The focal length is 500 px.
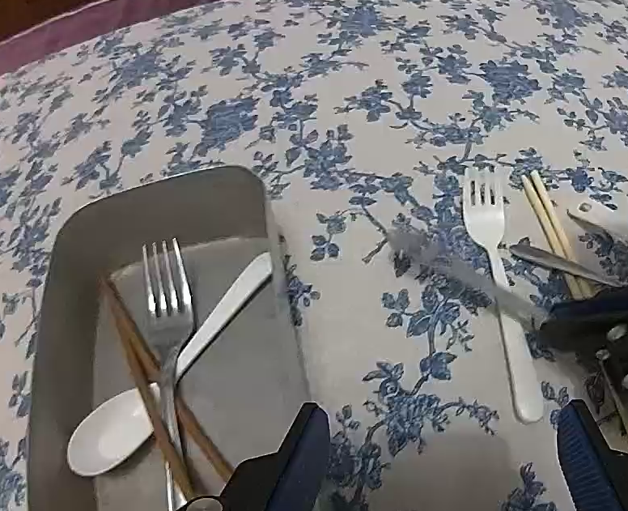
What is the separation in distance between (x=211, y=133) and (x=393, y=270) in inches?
7.55

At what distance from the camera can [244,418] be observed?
0.733 feet

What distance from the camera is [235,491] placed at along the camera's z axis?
0.282ft

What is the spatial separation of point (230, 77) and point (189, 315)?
24.9 cm

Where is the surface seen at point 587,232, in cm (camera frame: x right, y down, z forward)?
(16.0, -1.5, 26.3)

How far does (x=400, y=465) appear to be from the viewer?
0.657 feet

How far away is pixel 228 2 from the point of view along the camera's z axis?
548mm

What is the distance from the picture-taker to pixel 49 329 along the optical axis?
0.220 m

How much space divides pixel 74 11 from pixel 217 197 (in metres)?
1.069

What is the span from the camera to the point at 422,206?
0.293m

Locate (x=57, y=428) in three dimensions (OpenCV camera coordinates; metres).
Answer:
(-0.124, 0.074, 0.200)

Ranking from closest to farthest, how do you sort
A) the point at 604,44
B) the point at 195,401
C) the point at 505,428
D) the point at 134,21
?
the point at 505,428, the point at 195,401, the point at 604,44, the point at 134,21

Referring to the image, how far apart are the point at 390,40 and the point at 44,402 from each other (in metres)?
0.400

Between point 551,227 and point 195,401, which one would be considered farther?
point 551,227

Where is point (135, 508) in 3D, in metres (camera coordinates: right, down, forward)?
(-0.091, 0.113, 0.203)

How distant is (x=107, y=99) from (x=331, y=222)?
0.957 ft

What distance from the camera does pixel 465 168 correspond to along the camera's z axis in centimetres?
31.0

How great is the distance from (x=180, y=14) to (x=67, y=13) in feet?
2.329

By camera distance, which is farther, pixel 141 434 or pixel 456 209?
pixel 456 209

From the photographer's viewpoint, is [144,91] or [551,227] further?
[144,91]

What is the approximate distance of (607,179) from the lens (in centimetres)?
28.8

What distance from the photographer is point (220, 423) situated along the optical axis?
0.734 feet

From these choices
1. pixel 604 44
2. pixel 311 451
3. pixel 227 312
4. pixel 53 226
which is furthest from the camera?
pixel 604 44
